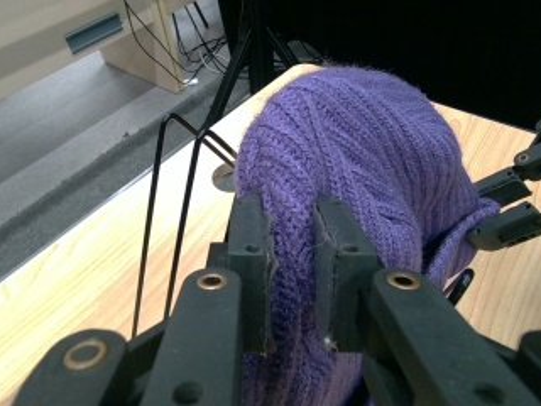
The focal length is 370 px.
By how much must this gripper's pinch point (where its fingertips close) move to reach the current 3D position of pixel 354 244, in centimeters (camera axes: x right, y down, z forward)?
(1.6, 0.2, -3.1)

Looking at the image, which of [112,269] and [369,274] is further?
[112,269]

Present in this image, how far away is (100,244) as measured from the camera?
1.168 ft

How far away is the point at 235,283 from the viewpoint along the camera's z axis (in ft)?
0.231

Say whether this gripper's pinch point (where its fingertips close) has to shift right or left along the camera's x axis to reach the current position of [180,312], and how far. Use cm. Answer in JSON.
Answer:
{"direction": "left", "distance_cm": 1.8}

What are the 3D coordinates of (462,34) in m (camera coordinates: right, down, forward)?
(0.570, -0.502, 1.123)

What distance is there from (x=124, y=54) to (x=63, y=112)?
1.254 ft

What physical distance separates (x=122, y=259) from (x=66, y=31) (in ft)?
3.662

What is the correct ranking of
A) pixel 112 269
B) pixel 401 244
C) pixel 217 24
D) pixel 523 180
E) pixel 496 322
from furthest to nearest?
pixel 217 24 > pixel 112 269 > pixel 496 322 > pixel 523 180 > pixel 401 244

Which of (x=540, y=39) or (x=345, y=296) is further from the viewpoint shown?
(x=540, y=39)

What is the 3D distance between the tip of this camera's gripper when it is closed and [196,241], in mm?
253

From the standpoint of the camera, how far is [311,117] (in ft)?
0.423

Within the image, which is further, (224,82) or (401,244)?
(224,82)

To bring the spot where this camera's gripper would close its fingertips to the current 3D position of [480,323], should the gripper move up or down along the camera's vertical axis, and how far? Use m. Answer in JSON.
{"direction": "down", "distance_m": 0.086}

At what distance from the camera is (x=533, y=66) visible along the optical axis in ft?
3.475

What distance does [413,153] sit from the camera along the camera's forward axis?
0.147 metres

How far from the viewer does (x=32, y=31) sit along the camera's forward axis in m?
1.053

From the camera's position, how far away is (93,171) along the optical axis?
128.5 cm

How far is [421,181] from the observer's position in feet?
0.513

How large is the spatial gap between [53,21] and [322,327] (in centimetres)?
134.4

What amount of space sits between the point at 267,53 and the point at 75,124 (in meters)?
0.842

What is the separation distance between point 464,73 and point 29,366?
52.41 inches

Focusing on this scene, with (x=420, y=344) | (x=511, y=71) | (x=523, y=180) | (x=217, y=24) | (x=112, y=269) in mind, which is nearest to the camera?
(x=420, y=344)

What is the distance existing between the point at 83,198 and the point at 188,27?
4.089 ft

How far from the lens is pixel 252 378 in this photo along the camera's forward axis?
0.316ft

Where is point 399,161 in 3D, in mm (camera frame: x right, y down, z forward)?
(50, -16, 145)

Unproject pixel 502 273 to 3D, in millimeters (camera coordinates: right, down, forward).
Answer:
(195, 59, 320)
